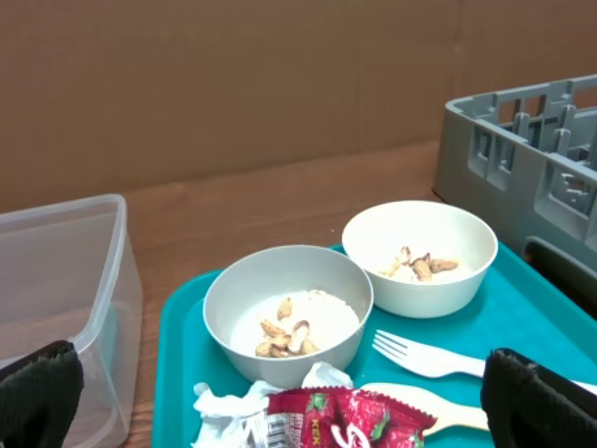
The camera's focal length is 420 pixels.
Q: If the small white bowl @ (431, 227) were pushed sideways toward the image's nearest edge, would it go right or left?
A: right
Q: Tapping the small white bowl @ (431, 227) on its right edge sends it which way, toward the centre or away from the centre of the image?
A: toward the centre
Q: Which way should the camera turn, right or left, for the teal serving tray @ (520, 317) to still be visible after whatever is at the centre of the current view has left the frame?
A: right
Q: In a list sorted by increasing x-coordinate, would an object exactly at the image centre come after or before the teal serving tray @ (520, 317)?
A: before
